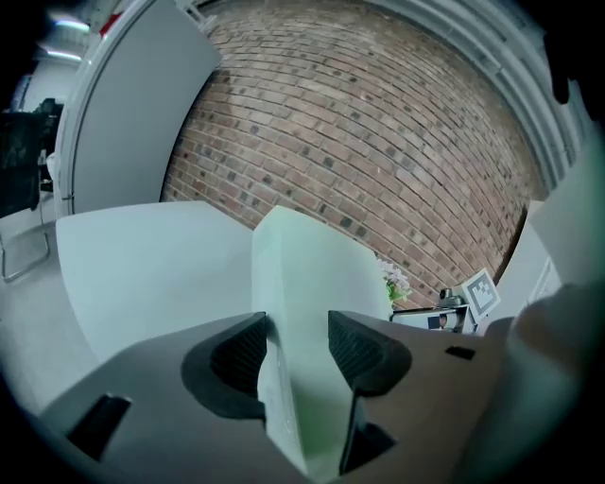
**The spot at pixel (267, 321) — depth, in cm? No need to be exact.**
The camera is 10 cm from the spot at pixel (267, 321).

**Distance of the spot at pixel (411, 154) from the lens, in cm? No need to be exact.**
I'd say 45 cm.

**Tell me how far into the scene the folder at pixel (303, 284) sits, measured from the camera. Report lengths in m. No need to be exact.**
Around 0.11 m.

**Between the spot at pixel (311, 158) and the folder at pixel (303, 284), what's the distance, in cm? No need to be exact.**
Estimated: 56 cm.

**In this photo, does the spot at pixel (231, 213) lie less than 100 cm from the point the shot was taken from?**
yes

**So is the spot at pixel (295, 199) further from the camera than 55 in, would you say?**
no

